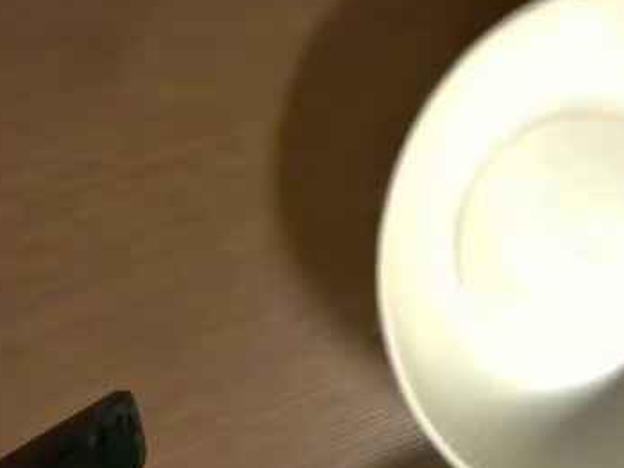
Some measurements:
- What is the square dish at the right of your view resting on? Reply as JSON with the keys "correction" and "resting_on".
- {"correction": "The dish is round, not square.", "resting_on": "a brown surface"}
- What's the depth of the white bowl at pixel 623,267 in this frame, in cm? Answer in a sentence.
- Its depth is about 24.4 centimeters.
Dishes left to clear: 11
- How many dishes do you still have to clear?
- You have 11 dishes left to clear.
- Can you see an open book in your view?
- No, there is no open book in view.
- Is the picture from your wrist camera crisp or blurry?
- The picture is blurry, with little fine detail visible.
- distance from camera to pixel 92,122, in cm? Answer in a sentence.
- The depth is 21.9 centimeters.
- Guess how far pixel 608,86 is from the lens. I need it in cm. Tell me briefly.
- 22.6 centimeters from the camera.
